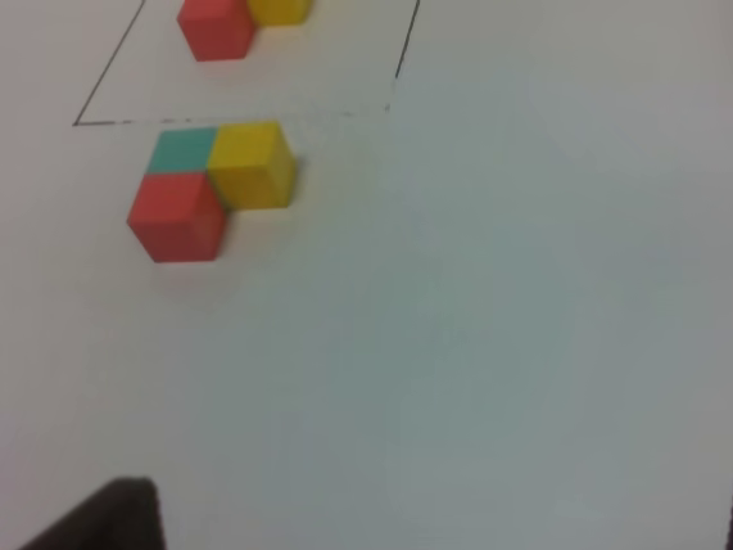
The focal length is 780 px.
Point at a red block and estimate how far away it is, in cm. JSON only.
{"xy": [177, 215], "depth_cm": 47.2}
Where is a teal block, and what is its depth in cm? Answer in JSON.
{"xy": [181, 150], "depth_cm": 50.5}
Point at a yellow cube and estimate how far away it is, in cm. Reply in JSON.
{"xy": [252, 166], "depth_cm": 48.8}
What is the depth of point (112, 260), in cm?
50.6
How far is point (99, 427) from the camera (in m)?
0.43
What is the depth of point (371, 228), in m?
0.49
